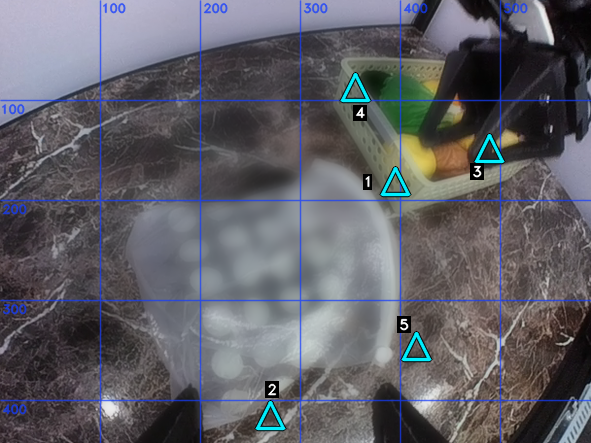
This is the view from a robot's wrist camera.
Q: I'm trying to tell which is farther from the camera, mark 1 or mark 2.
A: Mark 1
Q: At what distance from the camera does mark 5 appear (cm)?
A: 33.0cm
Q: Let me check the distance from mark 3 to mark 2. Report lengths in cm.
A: 27.7cm
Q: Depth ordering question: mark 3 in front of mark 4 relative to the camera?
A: Yes
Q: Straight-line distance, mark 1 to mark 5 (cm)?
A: 18.9cm
